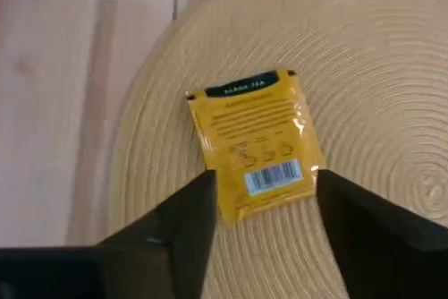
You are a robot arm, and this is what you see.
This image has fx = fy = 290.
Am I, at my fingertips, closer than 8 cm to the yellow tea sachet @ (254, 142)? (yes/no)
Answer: Yes.
